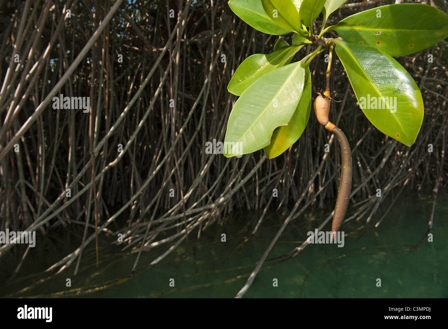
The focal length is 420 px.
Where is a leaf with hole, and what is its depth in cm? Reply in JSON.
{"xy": [264, 109], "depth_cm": 48.3}
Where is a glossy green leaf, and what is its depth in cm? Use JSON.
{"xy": [383, 91], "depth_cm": 45.8}
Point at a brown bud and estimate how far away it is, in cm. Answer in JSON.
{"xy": [322, 109], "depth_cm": 45.2}
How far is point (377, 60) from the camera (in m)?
0.47
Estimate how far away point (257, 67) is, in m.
0.59
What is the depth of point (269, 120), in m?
0.47
